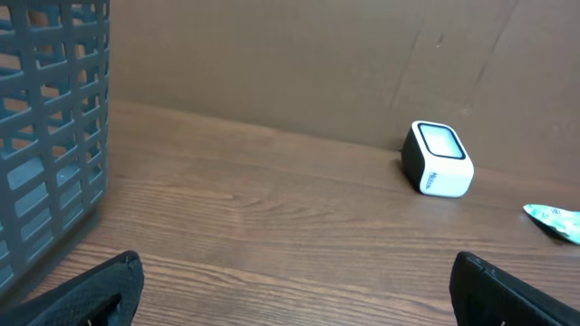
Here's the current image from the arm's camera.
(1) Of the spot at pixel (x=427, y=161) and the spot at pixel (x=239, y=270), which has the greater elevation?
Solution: The spot at pixel (x=427, y=161) is higher.
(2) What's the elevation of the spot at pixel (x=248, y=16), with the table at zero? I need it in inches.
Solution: Its height is 7.9 in.
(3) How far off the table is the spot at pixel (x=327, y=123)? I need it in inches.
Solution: It's 1.1 in up.
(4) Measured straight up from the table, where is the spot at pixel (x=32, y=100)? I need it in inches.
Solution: Its height is 6.4 in.
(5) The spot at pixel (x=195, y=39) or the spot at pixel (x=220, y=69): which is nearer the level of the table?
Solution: The spot at pixel (x=220, y=69) is lower.
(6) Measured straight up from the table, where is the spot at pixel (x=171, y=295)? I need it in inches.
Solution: It's 0.0 in up.
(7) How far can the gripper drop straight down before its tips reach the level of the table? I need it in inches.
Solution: I'd estimate 6.8 in.
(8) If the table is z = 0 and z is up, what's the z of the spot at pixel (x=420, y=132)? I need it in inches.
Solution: It's 3.2 in up.
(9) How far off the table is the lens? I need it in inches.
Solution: The camera is at 9.7 in.
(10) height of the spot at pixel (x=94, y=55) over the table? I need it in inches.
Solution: It's 7.1 in up.
